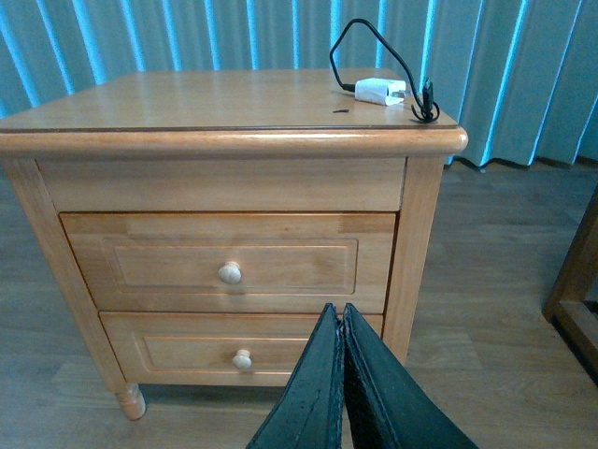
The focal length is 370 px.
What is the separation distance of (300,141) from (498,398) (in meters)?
0.594

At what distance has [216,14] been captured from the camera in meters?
1.202

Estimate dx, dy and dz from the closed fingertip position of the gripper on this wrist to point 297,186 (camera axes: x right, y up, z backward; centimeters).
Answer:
(-1.0, 6.6, -28.6)

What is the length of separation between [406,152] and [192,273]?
28.0 centimetres

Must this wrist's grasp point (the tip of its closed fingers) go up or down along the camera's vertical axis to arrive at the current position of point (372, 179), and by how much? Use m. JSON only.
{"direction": "up", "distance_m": 0.073}

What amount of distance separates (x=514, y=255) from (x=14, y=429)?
3.780 feet

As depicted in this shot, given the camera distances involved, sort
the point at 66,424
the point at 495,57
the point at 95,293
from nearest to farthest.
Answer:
1. the point at 95,293
2. the point at 66,424
3. the point at 495,57

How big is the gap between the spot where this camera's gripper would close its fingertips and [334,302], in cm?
37.4

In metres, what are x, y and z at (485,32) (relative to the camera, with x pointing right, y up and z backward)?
(0.612, 0.648, -1.214)

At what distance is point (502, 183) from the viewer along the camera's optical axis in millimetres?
1381

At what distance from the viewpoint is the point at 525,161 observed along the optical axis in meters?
1.412

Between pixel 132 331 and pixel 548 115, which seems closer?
pixel 132 331

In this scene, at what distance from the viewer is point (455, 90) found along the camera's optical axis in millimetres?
1294

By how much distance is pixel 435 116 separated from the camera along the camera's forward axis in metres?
0.351

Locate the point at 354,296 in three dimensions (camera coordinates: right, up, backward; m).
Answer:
(0.068, -0.083, -0.460)

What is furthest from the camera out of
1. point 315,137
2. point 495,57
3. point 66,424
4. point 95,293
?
point 495,57

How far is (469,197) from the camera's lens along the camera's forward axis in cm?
129.0

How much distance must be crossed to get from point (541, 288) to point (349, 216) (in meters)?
0.731

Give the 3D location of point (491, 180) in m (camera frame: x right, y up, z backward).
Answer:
(0.728, 0.186, -1.407)

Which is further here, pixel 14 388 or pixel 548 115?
pixel 548 115

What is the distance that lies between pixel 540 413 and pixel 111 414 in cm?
73.1

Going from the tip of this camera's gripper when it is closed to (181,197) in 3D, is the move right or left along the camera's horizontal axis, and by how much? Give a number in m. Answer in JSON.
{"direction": "left", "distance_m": 0.134}

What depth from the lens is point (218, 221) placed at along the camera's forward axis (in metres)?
0.409

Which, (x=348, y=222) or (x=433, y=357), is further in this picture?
(x=433, y=357)

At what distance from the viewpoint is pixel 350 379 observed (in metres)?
0.080

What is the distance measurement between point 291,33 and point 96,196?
103.5 cm

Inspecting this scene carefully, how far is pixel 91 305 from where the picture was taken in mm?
480
